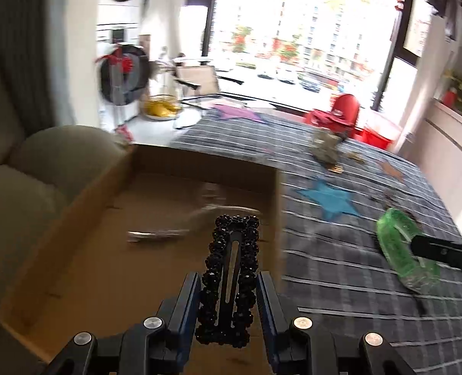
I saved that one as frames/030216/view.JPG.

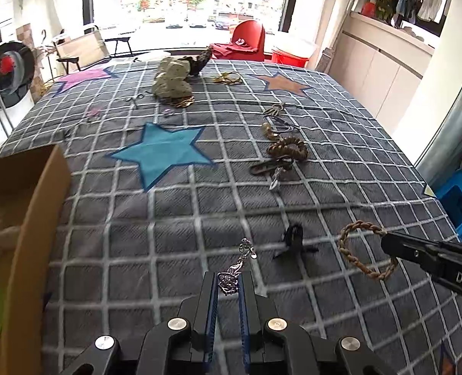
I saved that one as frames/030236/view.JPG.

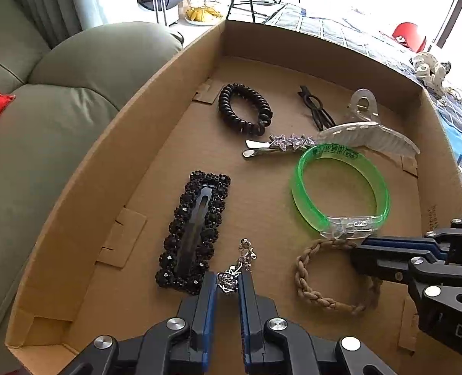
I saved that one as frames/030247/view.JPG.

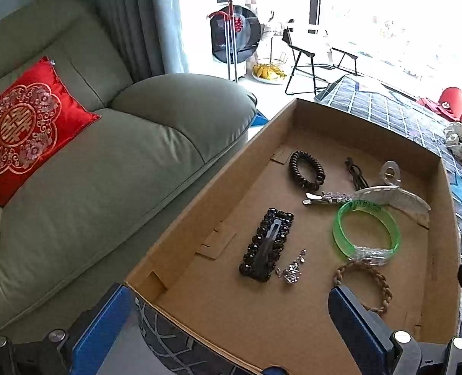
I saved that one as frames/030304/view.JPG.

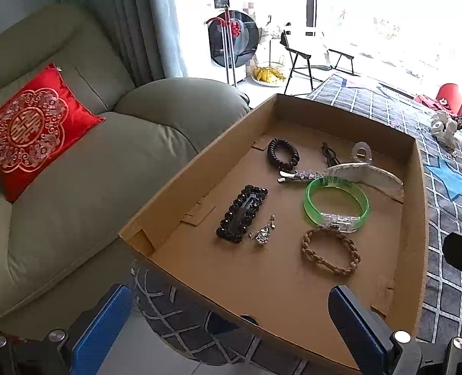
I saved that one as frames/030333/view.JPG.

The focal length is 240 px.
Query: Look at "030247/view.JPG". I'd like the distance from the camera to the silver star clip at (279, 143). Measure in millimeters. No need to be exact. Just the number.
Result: 171
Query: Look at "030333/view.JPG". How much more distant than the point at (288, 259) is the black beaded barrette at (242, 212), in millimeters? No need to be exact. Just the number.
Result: 35
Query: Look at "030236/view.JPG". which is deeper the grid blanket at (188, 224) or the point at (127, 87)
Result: point at (127, 87)
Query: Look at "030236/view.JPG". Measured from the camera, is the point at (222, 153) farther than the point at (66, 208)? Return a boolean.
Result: true
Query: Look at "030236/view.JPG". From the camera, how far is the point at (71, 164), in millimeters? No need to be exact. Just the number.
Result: 249
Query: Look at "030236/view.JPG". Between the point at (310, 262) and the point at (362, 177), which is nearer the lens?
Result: point at (310, 262)
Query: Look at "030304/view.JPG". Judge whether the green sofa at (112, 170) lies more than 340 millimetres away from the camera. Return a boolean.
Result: true
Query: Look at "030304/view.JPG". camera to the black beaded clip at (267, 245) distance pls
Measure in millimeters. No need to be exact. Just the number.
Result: 204
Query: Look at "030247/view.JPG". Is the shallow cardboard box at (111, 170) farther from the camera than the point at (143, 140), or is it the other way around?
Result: point at (143, 140)
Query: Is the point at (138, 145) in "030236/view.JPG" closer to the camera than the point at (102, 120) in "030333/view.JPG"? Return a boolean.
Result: true
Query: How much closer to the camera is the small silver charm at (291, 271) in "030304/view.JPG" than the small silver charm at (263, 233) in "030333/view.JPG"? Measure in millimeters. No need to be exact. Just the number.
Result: 39
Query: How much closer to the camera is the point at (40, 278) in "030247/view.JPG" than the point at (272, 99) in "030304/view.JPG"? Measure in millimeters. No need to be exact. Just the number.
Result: 1597
